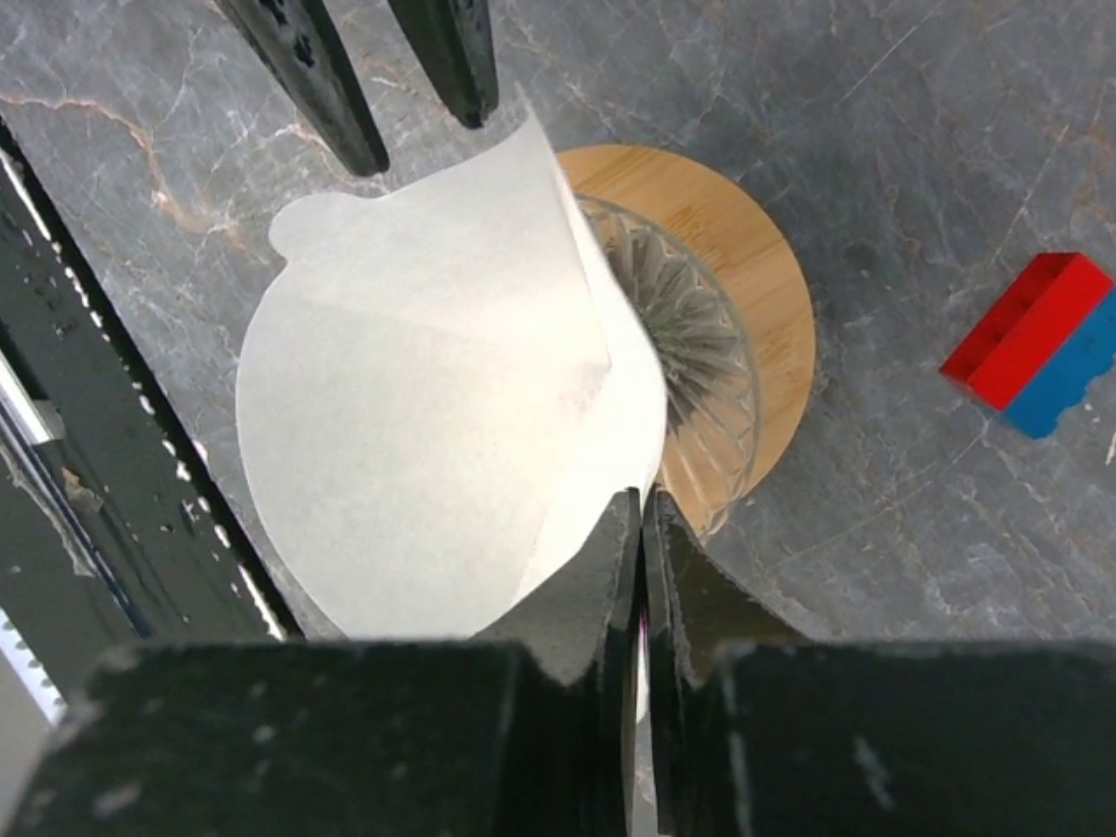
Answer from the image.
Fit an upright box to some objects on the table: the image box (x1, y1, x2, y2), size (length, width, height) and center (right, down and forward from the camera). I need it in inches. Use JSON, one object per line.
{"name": "red toy brick", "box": [940, 253, 1114, 410], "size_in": [2.5, 1.0, 1.3], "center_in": [7.1, -1.5, 11.1]}

